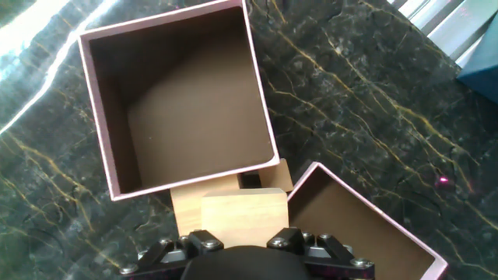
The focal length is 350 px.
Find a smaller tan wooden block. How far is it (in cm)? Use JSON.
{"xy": [274, 174], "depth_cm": 33.3}
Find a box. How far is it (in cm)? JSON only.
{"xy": [182, 119], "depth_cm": 36.4}
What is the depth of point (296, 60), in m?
0.36
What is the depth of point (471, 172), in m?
0.36
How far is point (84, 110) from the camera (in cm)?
37.0
